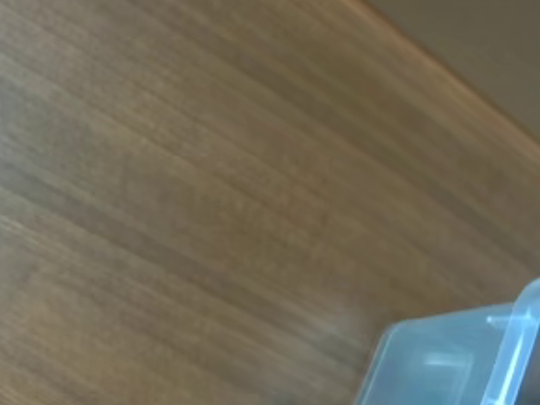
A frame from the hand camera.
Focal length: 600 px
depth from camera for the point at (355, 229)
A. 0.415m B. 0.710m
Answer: A.
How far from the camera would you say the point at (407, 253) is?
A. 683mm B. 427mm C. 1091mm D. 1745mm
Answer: B.
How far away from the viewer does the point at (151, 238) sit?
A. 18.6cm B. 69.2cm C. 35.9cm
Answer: C.
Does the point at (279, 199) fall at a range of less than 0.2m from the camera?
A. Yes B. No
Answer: B.
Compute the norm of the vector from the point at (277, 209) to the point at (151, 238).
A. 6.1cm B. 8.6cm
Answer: B.
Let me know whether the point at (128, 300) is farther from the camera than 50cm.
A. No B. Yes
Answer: A.
